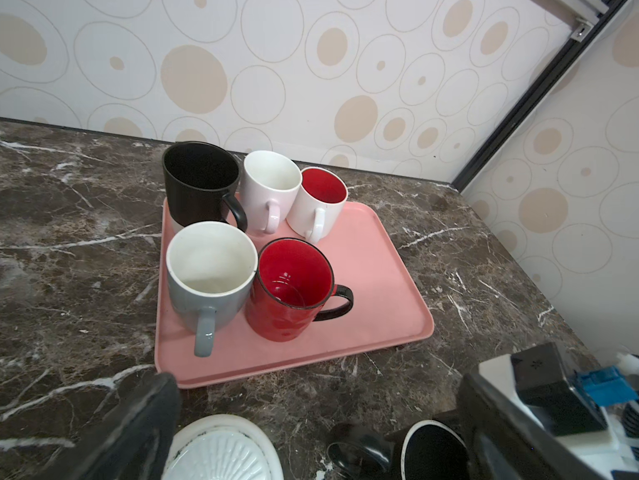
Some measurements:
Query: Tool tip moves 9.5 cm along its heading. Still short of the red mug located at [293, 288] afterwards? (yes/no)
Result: Yes
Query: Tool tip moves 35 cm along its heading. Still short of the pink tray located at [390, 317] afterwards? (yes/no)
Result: No
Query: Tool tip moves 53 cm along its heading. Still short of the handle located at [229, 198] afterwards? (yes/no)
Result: No
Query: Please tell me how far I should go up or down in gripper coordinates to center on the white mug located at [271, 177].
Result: The up/down offset of the white mug located at [271, 177] from the tool axis, in the end effector's frame, is 3.3 cm down.
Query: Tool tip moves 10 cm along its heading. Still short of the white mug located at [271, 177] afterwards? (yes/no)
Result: Yes
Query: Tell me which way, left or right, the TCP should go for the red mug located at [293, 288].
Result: To center on the red mug located at [293, 288], the arm must translate left.
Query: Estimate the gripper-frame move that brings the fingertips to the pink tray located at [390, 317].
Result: The TCP reaches the pink tray located at [390, 317] after a tool-frame translation of 11.2 cm right, 21.2 cm down and 25.7 cm forward.
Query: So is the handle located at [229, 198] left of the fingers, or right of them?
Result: In this image, the handle located at [229, 198] sits on the gripper's left.
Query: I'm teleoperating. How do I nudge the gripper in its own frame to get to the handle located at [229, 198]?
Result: In the tool frame, the offset from the fingertips to the handle located at [229, 198] is 10.2 cm left, 2.9 cm down and 24.6 cm forward.
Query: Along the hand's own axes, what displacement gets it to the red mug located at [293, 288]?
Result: In the end effector's own frame, reaching the red mug located at [293, 288] takes a move of 3.0 cm left, 14.3 cm down and 23.5 cm forward.
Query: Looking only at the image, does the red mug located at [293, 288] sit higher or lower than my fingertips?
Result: In the image, the red mug located at [293, 288] appears higher than the fingertips.
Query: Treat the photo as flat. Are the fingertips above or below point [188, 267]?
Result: The fingertips appear below point [188, 267] in the photo.
